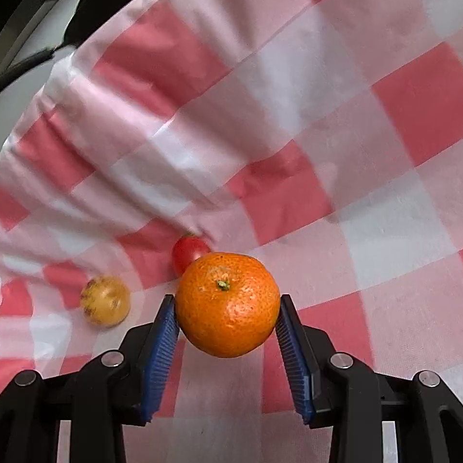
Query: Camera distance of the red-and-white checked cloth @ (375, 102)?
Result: About 141 mm
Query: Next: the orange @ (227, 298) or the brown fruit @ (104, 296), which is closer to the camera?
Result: The orange
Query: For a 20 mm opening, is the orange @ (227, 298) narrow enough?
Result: No
